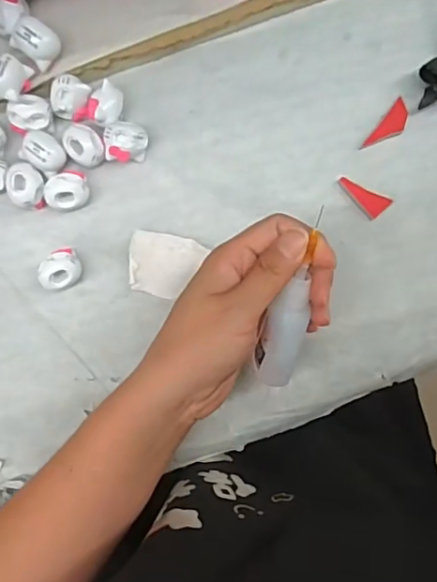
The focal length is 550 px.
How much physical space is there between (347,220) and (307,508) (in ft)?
0.576

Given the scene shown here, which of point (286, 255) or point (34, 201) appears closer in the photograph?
point (286, 255)

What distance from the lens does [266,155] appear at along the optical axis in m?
0.351

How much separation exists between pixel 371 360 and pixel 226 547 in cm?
15.3

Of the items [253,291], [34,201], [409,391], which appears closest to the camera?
[253,291]

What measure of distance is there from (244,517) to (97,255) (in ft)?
0.593

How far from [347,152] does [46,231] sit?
194 mm

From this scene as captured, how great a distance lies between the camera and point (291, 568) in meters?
0.238

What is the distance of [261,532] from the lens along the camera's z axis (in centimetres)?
26.6

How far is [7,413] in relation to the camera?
13.56 inches

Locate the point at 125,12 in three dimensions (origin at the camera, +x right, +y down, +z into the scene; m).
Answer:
(-0.054, -0.164, 0.349)

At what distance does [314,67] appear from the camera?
353mm

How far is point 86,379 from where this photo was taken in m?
0.344

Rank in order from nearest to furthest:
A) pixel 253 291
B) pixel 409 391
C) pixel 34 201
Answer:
pixel 253 291 → pixel 34 201 → pixel 409 391

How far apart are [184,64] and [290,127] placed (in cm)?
7.5

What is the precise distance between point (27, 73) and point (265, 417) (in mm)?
248

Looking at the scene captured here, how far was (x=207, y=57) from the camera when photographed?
0.353 m

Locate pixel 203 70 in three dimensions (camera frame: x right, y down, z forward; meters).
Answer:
(-0.008, -0.134, 0.354)

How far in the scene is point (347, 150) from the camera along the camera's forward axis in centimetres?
34.8

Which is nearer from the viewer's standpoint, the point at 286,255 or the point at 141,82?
the point at 286,255

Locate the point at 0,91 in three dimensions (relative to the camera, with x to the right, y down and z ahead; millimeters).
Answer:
(-121, -110, 329)

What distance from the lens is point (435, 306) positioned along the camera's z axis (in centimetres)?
34.2

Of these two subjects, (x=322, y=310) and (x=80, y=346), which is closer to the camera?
(x=322, y=310)
